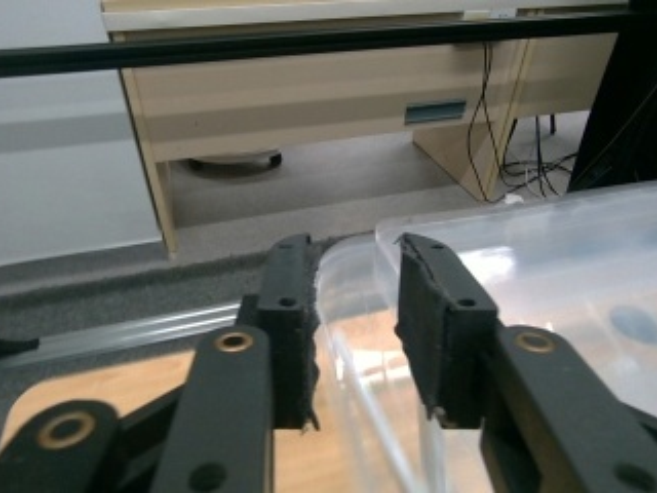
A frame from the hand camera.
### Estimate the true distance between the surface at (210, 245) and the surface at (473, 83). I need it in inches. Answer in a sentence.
The actual distance between the surface at (210, 245) and the surface at (473, 83) is close to 38.6 inches.

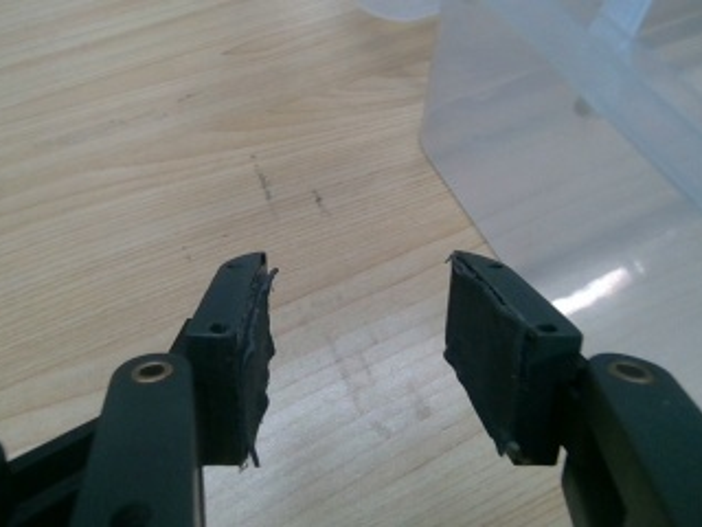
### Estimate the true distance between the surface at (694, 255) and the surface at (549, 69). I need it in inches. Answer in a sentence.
The actual distance between the surface at (694, 255) and the surface at (549, 69) is close to 2.5 inches.

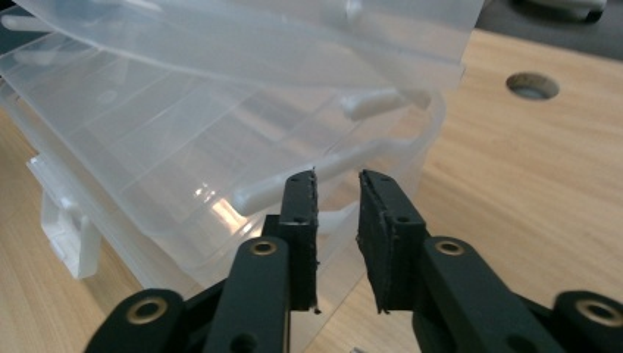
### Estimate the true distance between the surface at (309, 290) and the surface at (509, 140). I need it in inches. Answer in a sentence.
The actual distance between the surface at (309, 290) and the surface at (509, 140) is close to 11.4 inches.

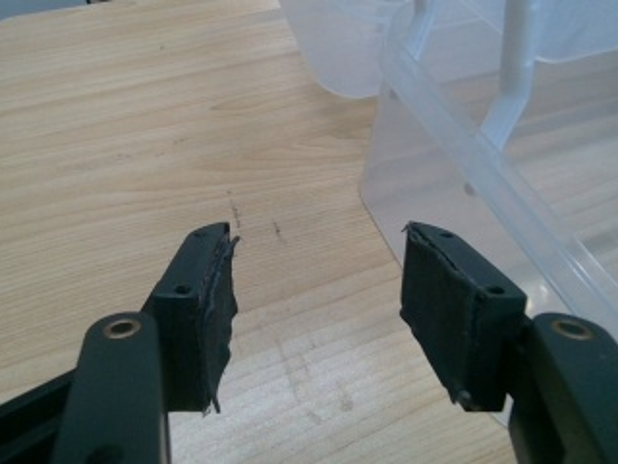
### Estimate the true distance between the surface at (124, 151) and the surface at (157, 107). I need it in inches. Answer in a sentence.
The actual distance between the surface at (124, 151) and the surface at (157, 107) is close to 1.9 inches.

